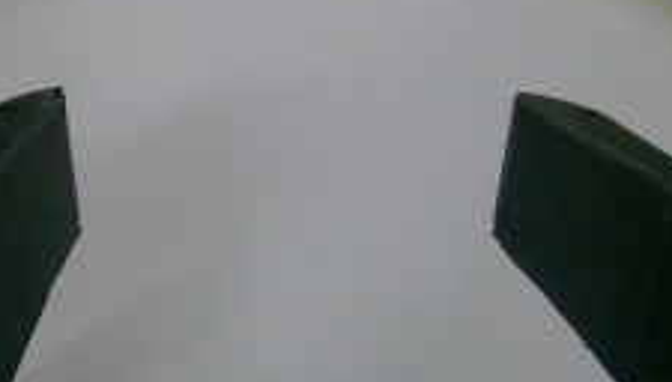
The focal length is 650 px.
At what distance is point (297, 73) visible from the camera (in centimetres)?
21.9

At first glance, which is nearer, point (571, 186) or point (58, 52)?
point (571, 186)

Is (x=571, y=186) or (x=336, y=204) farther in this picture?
(x=336, y=204)

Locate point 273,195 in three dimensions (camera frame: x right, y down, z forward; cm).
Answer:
(-2.0, 0.1, 19.7)

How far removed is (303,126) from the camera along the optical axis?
0.21m

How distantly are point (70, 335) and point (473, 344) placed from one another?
0.390ft

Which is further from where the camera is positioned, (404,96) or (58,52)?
(404,96)

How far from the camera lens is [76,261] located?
164 millimetres

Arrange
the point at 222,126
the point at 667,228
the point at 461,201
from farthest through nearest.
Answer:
the point at 461,201, the point at 222,126, the point at 667,228

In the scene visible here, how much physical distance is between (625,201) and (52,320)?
5.15 inches

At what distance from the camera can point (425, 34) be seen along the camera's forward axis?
0.25m

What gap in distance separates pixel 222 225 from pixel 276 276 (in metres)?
0.02

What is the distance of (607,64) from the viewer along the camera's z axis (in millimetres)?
291

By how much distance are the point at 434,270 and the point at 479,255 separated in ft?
0.06

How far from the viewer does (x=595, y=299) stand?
0.09 m

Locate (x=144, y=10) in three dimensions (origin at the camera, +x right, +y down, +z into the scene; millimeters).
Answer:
(-63, -59, 203)

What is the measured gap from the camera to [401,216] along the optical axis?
8.45 inches

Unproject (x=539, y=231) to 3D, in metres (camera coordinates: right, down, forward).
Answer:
(0.030, 0.006, 0.105)

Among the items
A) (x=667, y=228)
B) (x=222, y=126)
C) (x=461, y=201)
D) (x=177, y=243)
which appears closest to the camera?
(x=667, y=228)

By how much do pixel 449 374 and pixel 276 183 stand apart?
7.6cm

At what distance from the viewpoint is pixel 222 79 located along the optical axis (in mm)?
206

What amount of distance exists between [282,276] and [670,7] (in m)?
0.25

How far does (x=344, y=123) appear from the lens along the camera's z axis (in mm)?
220
